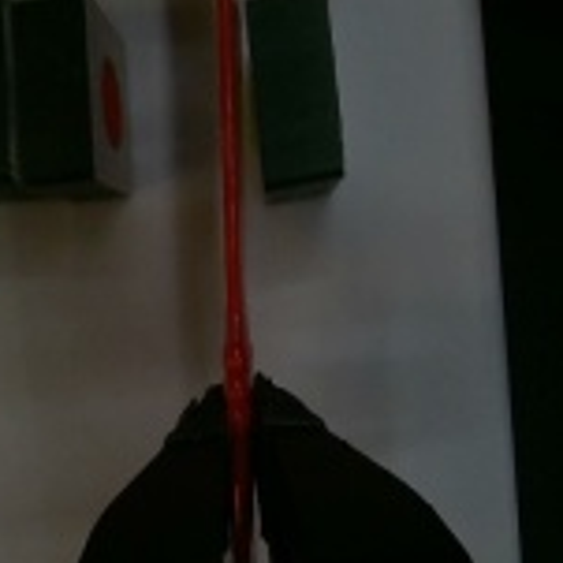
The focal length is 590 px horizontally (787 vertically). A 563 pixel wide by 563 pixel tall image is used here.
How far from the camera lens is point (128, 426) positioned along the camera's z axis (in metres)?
0.20

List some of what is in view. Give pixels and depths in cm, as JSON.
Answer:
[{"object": "single block", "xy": [292, 83], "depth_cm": 15.3}]

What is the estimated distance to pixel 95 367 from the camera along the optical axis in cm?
20.0

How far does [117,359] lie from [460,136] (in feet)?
0.42

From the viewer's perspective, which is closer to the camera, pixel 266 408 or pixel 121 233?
pixel 266 408

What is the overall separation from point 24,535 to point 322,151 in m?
0.15

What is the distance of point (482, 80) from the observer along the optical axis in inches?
7.83

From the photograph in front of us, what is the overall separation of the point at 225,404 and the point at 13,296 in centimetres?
11.9

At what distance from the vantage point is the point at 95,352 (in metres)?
0.20

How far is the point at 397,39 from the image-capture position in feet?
0.65

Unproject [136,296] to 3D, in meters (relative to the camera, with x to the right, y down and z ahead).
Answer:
(-0.051, 0.004, 0.200)

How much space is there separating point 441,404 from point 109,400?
0.11 m

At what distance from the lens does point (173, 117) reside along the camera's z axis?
20.0cm

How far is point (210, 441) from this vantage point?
10.5 centimetres

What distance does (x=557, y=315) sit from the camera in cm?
19.8

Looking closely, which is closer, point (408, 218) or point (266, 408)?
point (266, 408)

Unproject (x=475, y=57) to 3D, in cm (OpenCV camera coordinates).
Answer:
(6.1, -5.3, 19.9)
